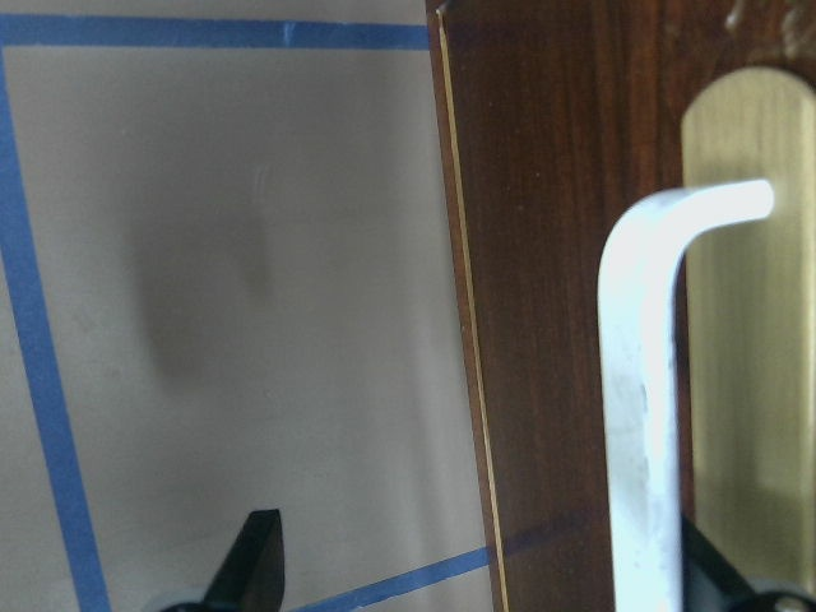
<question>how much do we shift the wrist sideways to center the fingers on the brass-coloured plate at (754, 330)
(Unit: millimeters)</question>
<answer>Best guess: 58 millimeters right.</answer>
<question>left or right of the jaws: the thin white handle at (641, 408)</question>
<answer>Right, that's it.</answer>
